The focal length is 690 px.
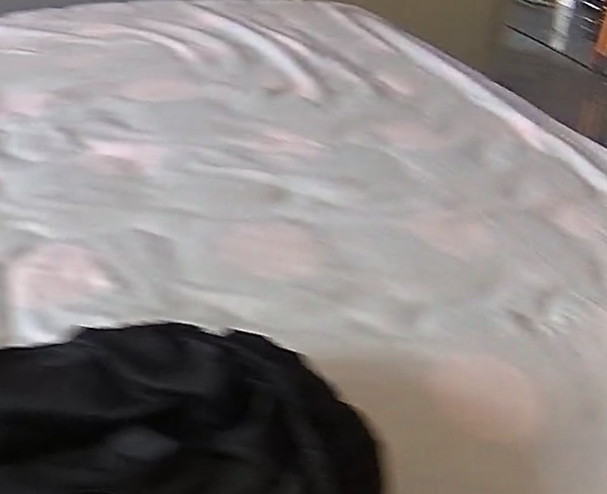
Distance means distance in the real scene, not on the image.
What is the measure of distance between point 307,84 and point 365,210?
0.978ft

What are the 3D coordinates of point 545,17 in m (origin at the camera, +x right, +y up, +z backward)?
(1.628, 1.587, -4.355)

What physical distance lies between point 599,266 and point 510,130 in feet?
0.912

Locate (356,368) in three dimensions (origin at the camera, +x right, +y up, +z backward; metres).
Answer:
(0.031, -0.068, -0.394)

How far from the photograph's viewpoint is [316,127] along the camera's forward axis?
0.692 metres

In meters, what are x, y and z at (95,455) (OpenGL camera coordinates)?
(-0.087, -0.086, -0.277)

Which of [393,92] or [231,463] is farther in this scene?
[393,92]

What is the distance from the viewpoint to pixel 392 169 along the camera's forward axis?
0.630 m

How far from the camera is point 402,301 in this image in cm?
45.8

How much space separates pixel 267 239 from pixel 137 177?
0.137 metres

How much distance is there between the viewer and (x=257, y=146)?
0.637 meters

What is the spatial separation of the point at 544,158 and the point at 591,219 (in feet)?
0.416

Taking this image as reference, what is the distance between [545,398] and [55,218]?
358 mm

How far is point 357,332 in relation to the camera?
422mm

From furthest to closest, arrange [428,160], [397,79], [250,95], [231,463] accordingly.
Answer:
[397,79], [250,95], [428,160], [231,463]

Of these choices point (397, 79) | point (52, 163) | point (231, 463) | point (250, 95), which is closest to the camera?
point (231, 463)

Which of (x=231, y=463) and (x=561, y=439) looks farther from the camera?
(x=561, y=439)

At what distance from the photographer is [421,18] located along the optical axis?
81.10 inches

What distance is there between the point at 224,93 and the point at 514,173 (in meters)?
0.313

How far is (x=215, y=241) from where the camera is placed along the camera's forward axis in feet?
1.606

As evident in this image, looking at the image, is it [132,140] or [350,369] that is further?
[132,140]

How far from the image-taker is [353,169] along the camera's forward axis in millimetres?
617

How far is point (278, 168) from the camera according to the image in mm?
599
